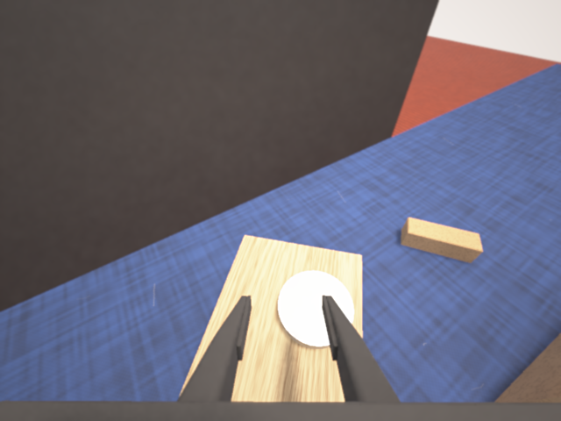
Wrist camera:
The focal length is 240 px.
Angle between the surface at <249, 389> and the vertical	90 degrees
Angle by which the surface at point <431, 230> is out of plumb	90 degrees
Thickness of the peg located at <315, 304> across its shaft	1.7 inches
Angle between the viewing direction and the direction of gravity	43 degrees
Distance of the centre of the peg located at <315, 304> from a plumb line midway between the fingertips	0.9 inches
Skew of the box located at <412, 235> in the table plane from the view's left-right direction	21 degrees
